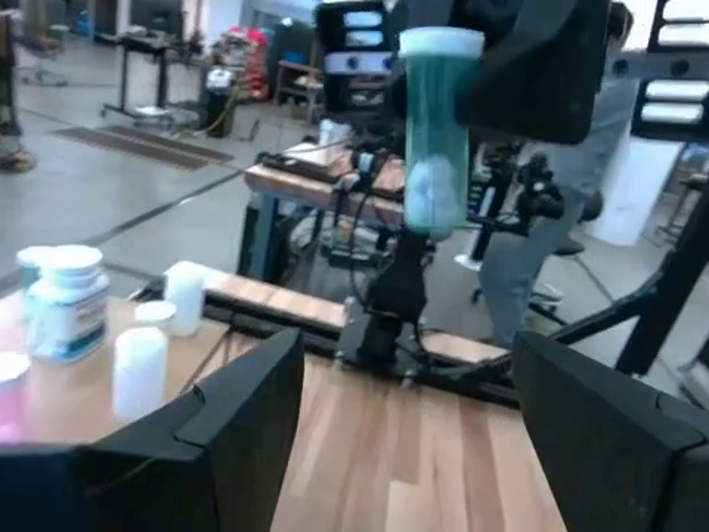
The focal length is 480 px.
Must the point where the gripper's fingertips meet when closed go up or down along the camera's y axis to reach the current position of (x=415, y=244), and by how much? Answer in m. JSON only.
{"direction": "up", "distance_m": 0.051}

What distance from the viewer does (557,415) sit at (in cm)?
8.4

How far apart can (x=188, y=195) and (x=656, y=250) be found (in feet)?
15.32

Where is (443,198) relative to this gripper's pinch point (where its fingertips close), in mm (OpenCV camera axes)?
(17, -44, 61)

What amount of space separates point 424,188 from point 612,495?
0.12 m

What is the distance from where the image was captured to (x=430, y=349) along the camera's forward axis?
2.657 ft

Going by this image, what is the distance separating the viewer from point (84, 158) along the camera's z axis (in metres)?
4.05

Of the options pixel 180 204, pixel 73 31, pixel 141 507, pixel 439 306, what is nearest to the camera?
pixel 141 507

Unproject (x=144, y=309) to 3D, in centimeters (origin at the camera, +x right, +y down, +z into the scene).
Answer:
(-16.1, 3.4, 37.3)

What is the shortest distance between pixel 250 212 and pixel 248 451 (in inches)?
88.05

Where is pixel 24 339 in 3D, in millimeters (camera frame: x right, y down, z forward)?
(-271, 60, 400)

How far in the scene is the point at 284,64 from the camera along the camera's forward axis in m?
5.33

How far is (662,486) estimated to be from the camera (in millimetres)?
58

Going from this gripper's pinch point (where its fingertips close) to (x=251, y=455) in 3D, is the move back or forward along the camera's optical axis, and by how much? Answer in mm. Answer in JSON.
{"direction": "back", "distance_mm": 37}

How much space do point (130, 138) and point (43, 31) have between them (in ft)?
5.81

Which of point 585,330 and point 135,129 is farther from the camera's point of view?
point 135,129

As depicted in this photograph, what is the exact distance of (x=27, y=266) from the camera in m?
0.41

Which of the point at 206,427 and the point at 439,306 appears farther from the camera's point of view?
the point at 439,306

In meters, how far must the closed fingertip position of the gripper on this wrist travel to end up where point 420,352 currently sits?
0.65

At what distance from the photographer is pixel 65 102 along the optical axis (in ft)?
17.01

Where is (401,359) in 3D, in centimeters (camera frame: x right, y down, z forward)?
(7.2, 14.3, 73.0)

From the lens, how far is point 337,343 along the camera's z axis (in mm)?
746

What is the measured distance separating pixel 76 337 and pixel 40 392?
0.05m

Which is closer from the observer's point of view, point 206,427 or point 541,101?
point 206,427

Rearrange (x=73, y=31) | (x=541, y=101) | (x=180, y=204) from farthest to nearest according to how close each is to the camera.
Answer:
(x=73, y=31) → (x=180, y=204) → (x=541, y=101)

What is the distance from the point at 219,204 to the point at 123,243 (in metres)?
1.08

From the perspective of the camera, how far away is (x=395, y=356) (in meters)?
0.73
